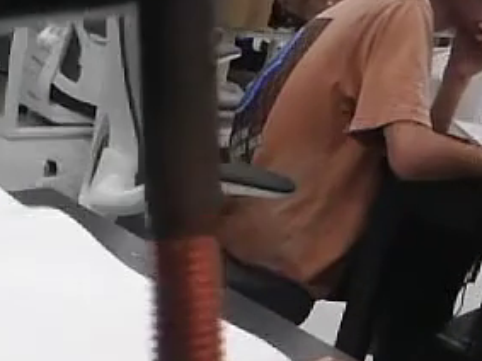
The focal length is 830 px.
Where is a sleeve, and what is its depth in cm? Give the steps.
Pixel: (394, 62)
Edge pixels: (359, 65), (429, 67)
Span in the image = sqrt((429 - 359)^2 + (67 - 65)^2) = 70 px
True span ≈ 12.2 cm
Depth = focal length * true span / span in the image = 830 * 12.2 / 70 = 144.7 cm
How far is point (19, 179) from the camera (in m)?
3.302
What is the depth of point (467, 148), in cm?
137.9
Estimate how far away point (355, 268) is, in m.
1.608
